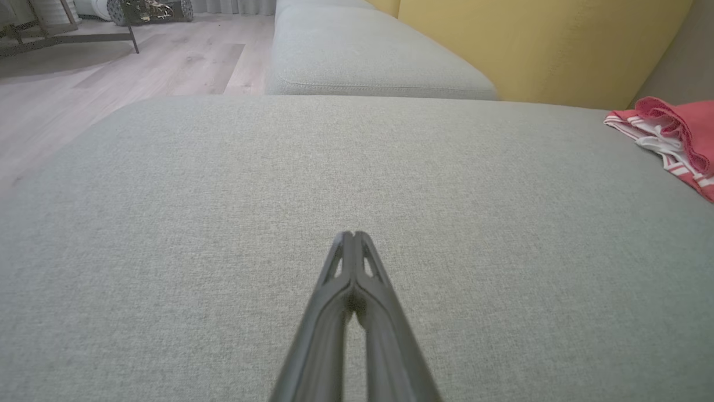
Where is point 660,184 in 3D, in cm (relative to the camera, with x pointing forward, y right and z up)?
(31.3, 34.5, 1.9)

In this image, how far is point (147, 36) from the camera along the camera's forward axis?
2092 mm

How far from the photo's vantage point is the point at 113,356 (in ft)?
0.479

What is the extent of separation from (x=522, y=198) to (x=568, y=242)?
0.178 ft

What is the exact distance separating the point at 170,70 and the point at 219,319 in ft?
6.091

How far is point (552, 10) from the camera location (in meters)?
0.608

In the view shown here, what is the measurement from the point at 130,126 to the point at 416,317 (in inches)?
15.32

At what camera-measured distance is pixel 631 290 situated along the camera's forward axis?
0.210m

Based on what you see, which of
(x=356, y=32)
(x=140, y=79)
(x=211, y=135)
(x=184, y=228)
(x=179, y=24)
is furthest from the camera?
(x=179, y=24)

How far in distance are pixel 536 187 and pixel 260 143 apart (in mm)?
288

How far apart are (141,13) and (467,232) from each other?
331.7 centimetres

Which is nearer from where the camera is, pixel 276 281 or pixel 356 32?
pixel 276 281

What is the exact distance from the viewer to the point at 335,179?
0.266 metres

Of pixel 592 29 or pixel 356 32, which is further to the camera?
pixel 356 32

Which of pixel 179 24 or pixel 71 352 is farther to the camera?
pixel 179 24

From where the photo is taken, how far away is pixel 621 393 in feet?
0.540

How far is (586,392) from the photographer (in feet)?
0.535

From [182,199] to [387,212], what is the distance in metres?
0.173

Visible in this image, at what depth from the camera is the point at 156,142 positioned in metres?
0.304

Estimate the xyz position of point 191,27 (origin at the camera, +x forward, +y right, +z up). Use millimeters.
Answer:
(2435, -1426, 1498)

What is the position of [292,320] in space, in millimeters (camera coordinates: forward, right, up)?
(171, -40, -74)

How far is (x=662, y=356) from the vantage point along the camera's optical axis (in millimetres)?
181

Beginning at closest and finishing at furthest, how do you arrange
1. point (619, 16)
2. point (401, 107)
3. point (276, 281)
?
1. point (276, 281)
2. point (401, 107)
3. point (619, 16)
